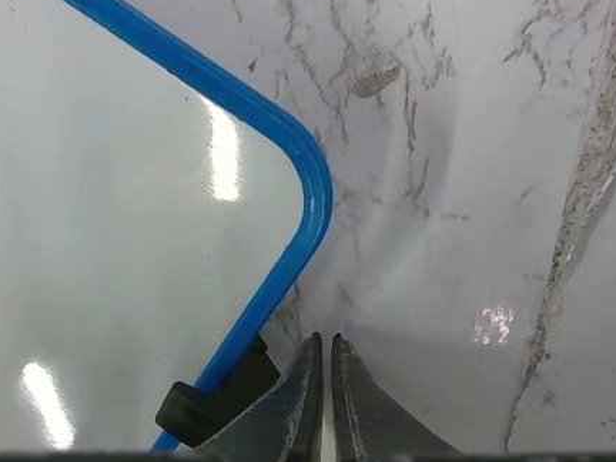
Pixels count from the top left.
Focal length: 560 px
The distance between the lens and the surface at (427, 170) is 141 millimeters.
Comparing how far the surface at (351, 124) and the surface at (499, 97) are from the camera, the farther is the surface at (351, 124).
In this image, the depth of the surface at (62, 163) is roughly 203 millimeters.
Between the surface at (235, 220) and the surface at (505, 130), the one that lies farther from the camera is the surface at (235, 220).
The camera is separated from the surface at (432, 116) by 141 millimeters.
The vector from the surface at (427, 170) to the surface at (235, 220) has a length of 63 millimeters.
